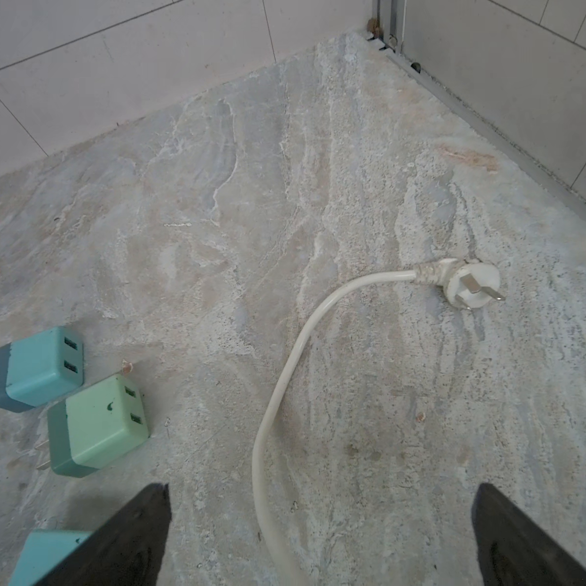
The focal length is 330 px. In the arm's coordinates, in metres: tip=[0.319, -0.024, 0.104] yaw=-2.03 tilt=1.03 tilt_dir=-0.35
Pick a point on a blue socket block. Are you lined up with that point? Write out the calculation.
Blue socket block: at (37, 365)
Where the gripper would land, going straight down: (339, 517)
Error right in the image ≈ -0.191 m
Error up in the image ≈ 0.082 m
Image right, in the arm's axes = (cos(yaw), sin(yaw)) = (cos(-2.03), sin(-2.03)) = (-0.443, -0.896)
Image up, in the arm's axes = (-sin(yaw), cos(yaw)) = (0.896, -0.443)
Move = error right × image right + error up × image up = -0.191 × (-0.443, -0.896) + 0.082 × (0.896, -0.443) = (0.158, 0.135) m
Goal = tip + move = (0.319, -0.024) + (0.158, 0.135) = (0.477, 0.111) m
Distance to move = √(0.158² + 0.135²) = 0.208 m
Lined up (within 0.02 m)? 0.208 ≥ 0.02, so no
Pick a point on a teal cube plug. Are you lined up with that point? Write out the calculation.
Teal cube plug: at (96, 424)
Where the gripper would land, going straight down: (339, 517)
Error right in the image ≈ -0.136 m
Error up in the image ≈ 0.044 m
Image right, in the arm's axes = (cos(yaw), sin(yaw)) = (cos(-2.03), sin(-2.03)) = (-0.443, -0.896)
Image up, in the arm's axes = (-sin(yaw), cos(yaw)) = (0.896, -0.443)
Move = error right × image right + error up × image up = -0.136 × (-0.443, -0.896) + 0.044 × (0.896, -0.443) = (0.100, 0.102) m
Goal = tip + move = (0.319, -0.024) + (0.100, 0.102) = (0.419, 0.078) m
Distance to move = √(0.100² + 0.102²) = 0.143 m
Lined up (within 0.02 m)? 0.143 ≥ 0.02, so no
